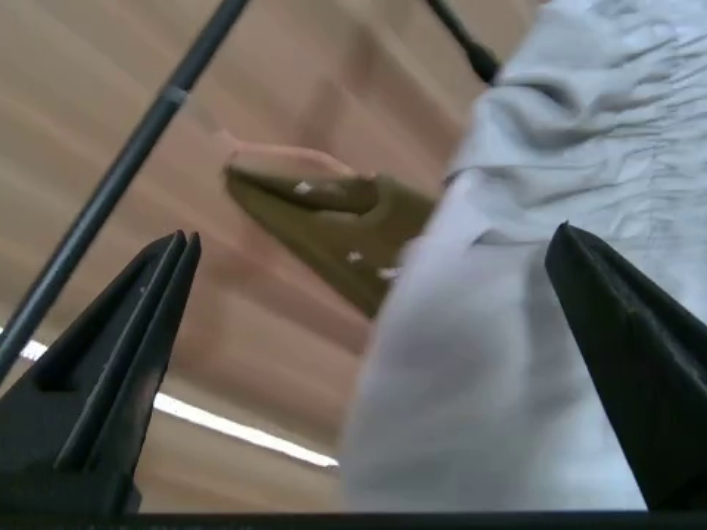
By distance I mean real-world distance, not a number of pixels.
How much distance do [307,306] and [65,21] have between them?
55.6 cm

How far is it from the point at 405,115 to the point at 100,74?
551 mm

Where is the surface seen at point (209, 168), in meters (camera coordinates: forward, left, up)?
(0.738, 0.226, 0.151)

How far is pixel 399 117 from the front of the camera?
94.5cm

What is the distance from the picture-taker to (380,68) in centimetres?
90.2

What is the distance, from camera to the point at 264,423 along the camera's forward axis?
0.820 m

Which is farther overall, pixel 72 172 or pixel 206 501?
pixel 206 501

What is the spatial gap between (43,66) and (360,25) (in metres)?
0.523

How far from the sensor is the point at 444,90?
1.000 meters

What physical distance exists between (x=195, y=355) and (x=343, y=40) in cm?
60.2

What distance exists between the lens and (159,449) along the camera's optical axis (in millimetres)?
738

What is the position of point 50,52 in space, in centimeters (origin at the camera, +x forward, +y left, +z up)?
(58.9, 38.7, 27.2)

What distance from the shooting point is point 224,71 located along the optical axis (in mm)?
738

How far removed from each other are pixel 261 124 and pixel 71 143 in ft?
0.937

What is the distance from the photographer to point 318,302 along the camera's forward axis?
2.895 ft

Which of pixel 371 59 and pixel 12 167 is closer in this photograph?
pixel 12 167

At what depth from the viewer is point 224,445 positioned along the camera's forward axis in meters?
0.776

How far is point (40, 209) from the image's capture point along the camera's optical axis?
59.8 cm

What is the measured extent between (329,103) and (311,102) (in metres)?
0.036

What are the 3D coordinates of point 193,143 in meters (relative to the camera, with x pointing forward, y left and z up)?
(0.718, 0.245, 0.185)
